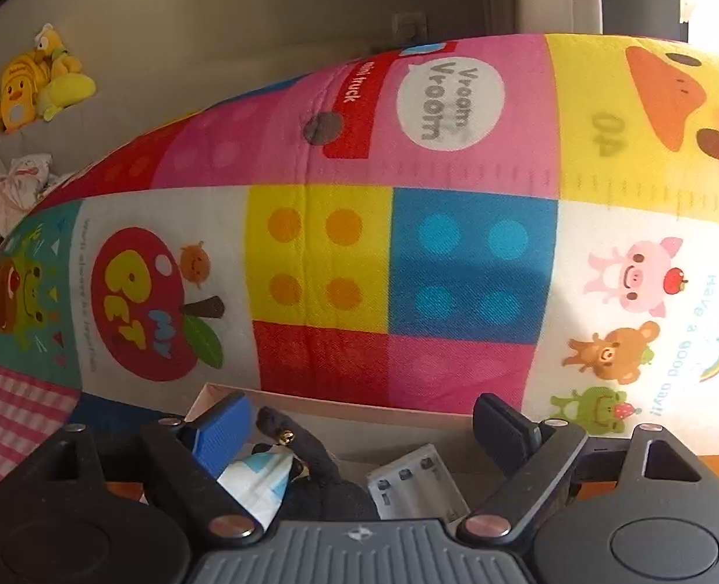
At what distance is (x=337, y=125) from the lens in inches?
10.94

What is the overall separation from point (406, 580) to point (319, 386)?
27.7cm

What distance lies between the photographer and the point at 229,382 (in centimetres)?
33.6

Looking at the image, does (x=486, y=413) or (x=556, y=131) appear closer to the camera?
(x=486, y=413)

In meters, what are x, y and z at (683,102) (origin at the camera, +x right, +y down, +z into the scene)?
(0.217, -0.128, 0.210)

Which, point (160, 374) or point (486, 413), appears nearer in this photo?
point (486, 413)

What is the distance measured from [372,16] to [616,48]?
32.19 inches

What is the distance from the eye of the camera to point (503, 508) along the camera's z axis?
6.0cm

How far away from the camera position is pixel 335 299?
0.29 metres

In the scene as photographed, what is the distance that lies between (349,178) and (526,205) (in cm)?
11.1

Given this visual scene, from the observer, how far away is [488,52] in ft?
0.89

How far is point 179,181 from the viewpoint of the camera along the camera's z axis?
31.0cm

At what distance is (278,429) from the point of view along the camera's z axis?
0.18m

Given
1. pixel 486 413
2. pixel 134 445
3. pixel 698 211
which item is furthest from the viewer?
pixel 698 211

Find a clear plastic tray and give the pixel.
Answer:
[412,478]

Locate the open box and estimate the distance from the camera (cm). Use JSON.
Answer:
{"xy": [330, 409], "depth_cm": 25.2}

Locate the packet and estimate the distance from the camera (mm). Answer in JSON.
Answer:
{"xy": [261, 478], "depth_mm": 178}

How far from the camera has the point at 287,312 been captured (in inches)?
11.82

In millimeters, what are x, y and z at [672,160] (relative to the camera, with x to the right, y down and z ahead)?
(197, -83, 213)

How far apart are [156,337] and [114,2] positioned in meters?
1.18
